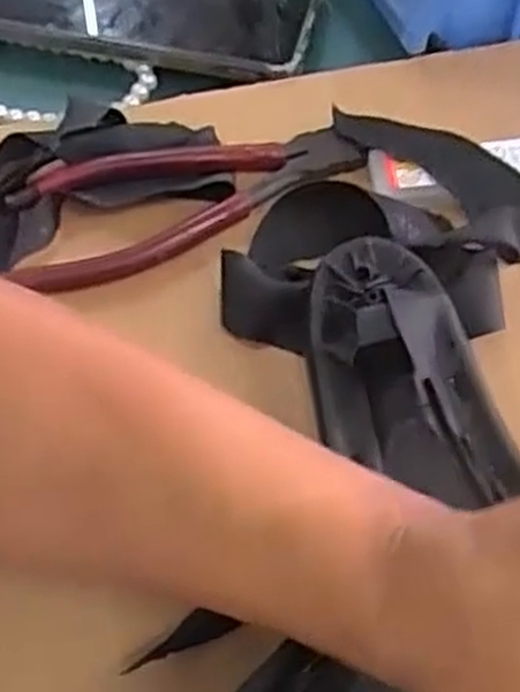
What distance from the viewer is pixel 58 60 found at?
415 mm

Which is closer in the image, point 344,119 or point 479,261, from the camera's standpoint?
point 479,261

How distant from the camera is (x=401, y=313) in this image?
0.282m

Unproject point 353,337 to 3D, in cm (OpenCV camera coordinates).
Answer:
(3.0, -0.3, 28.0)

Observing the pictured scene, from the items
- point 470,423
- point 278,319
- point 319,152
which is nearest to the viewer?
point 470,423

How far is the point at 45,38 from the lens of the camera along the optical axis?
40.5 cm

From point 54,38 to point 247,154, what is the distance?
0.374 ft

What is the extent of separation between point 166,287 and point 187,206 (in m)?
0.036

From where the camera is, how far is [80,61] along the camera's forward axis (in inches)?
16.25

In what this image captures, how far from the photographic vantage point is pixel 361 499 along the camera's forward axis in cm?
21.2

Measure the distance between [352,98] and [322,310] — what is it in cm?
13.0

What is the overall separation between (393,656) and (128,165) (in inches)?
9.03

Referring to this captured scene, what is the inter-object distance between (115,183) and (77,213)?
0.019 metres

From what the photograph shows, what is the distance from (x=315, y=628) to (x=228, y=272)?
153 millimetres

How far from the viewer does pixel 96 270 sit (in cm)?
33.2

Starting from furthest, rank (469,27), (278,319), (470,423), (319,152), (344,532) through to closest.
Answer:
(469,27) → (319,152) → (278,319) → (470,423) → (344,532)

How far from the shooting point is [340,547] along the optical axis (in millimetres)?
200

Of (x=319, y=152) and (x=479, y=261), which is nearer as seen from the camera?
(x=479, y=261)

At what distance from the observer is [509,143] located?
1.162 ft

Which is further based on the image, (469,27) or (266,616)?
(469,27)

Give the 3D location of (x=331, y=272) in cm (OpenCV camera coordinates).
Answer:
(2.4, -2.5, 29.8)

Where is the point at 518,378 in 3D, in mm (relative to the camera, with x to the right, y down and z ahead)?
(93, 12, 315)

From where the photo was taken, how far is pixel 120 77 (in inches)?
16.10
